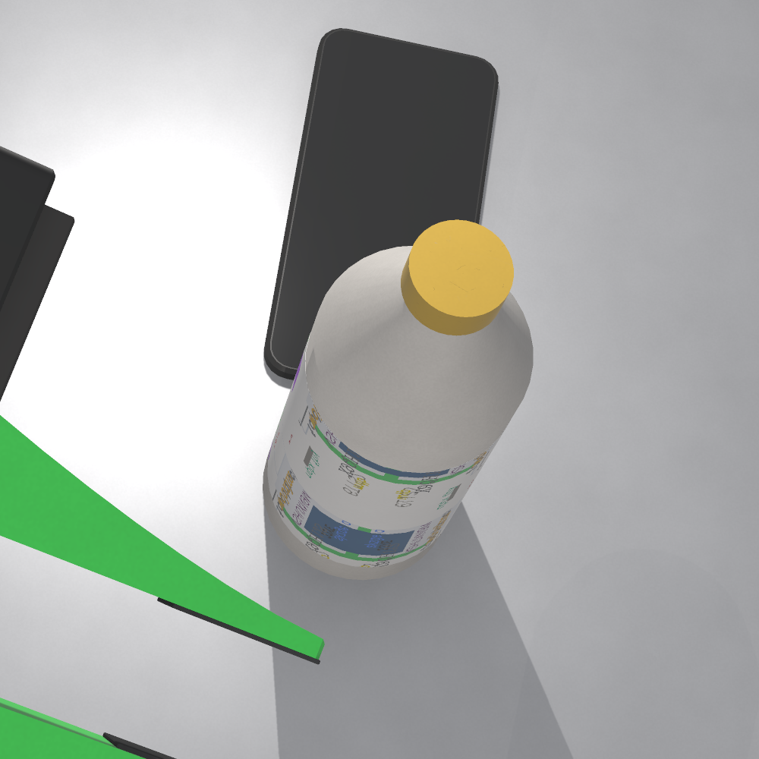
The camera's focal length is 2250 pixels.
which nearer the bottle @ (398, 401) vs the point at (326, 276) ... the bottle @ (398, 401)
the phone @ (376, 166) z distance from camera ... 84 cm
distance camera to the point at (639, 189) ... 86 cm
